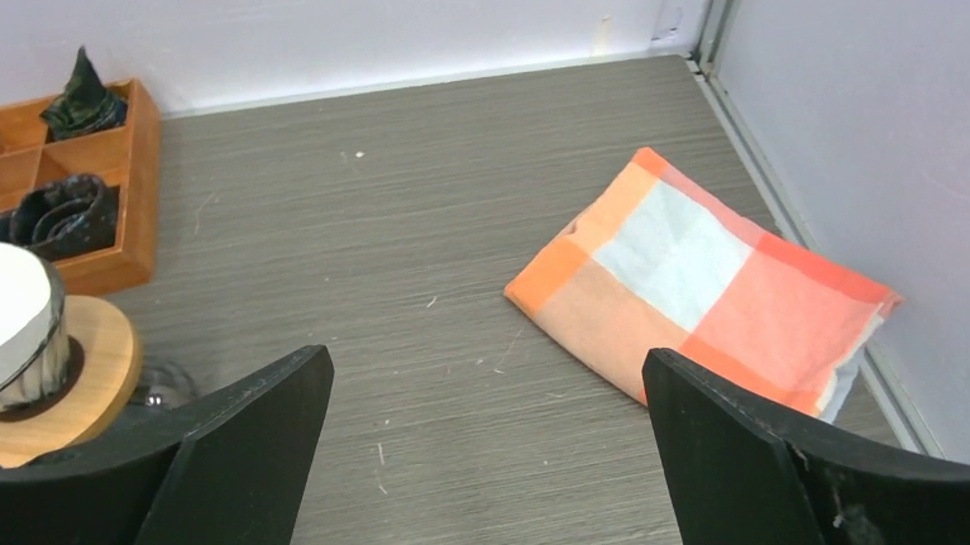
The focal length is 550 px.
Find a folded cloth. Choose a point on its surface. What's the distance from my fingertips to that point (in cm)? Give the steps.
Where the fingertips would meet: at (482, 360), depth ~ 14.9 cm
Folded cloth: at (712, 281), depth ~ 44.4 cm
Ahead = object depth - fingertip depth = 44.4 - 14.9 = 29.5 cm
Right of the fingertips ~ 18.1 cm
Down from the fingertips ~ -2.8 cm
Distance = sqrt(ahead**2 + right**2 + down**2) = sqrt(29.5**2 + 18.1**2 + (-2.8)**2) = 34.7 cm
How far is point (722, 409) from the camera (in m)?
0.100
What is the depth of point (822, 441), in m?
0.082
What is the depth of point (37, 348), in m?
0.280
